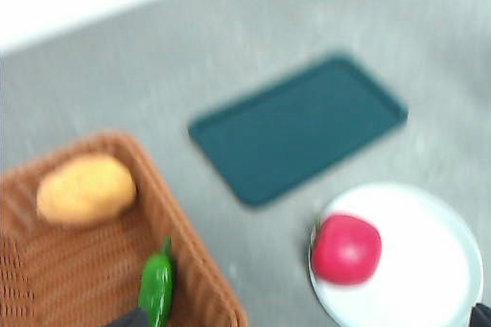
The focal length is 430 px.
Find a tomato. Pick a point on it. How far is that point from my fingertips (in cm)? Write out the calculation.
Where the fingertips would meet: at (314, 318), depth ≈ 12.3 cm
Tomato: at (345, 255), depth ≈ 42.0 cm
Forward = object depth - fingertip depth = 42.0 - 12.3 = 29.7 cm
Right of the fingertips ≈ 3.2 cm
Down from the fingertips ≈ 1.1 cm
Straight-line distance = √(forward² + right² + down²) = √(29.7² + 3.2² + 1.1²) = 29.9 cm
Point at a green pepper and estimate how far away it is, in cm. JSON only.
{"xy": [153, 298], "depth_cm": 41.0}
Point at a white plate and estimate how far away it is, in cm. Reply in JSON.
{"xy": [413, 306], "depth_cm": 45.7}
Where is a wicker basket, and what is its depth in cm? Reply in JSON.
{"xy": [68, 280], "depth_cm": 44.7}
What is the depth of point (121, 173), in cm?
45.9
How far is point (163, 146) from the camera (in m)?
0.562
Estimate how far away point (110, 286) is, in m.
0.445
